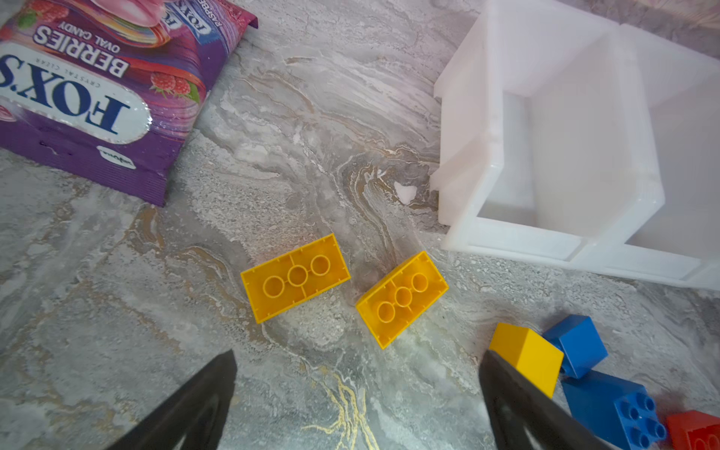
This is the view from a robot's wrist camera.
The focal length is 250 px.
When the blue brick at (x=573, y=335) and the yellow lego at (x=281, y=283) are compared by camera distance, the farther is the blue brick.
The longest side of the yellow lego at (x=281, y=283) is approximately 6.4cm.
To grasp the yellow lego at (x=281, y=283), the gripper must open about 3.2cm.
Looking through the camera, the purple candy bag is about 16.2cm away.
